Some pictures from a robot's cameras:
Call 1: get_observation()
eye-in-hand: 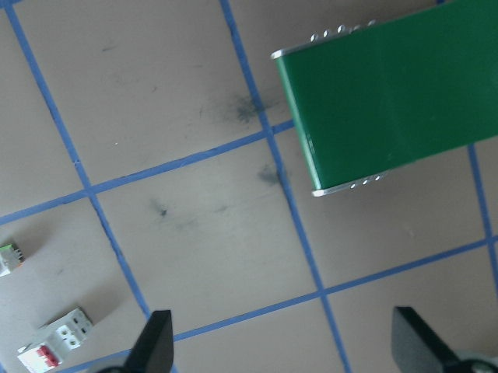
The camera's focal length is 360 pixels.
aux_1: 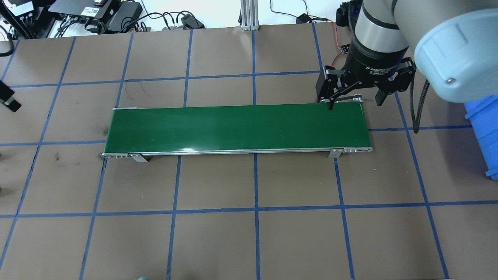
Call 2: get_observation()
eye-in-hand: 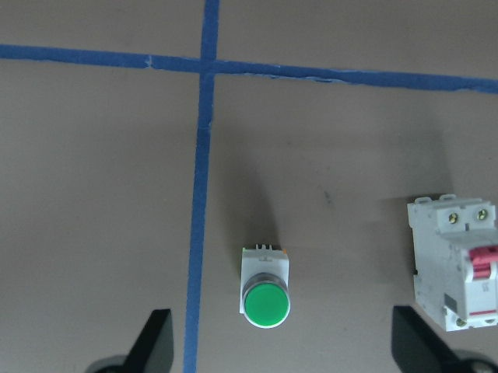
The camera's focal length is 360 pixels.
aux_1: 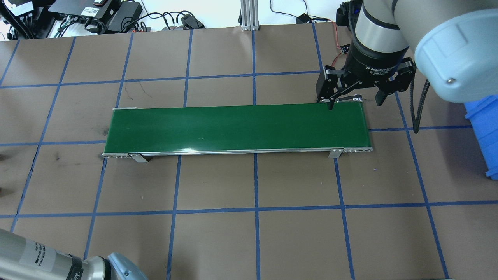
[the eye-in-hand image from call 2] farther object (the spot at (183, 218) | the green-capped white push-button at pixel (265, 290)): The spot at (183, 218)
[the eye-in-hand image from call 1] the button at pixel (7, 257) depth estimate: 0.455 m
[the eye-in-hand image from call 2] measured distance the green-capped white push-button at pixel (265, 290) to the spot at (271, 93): 0.133 m
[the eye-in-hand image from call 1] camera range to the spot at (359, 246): 0.487 m
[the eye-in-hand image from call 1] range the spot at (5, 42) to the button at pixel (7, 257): 0.264 m
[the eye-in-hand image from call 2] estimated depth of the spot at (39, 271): 0.259 m
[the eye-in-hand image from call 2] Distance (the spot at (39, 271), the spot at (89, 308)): 0.045 m
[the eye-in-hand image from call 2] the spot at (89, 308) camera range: 0.261 m
